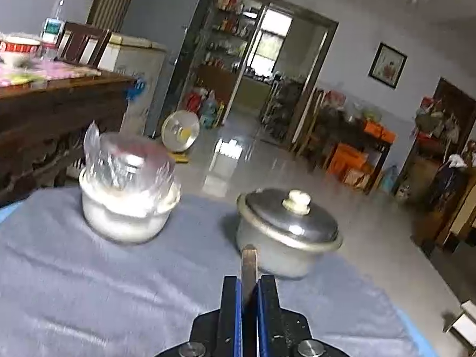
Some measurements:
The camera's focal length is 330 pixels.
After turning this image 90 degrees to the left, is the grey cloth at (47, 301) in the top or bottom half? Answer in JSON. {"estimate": "bottom"}
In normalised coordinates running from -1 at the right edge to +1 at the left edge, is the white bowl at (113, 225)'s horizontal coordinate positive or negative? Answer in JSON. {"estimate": "positive"}
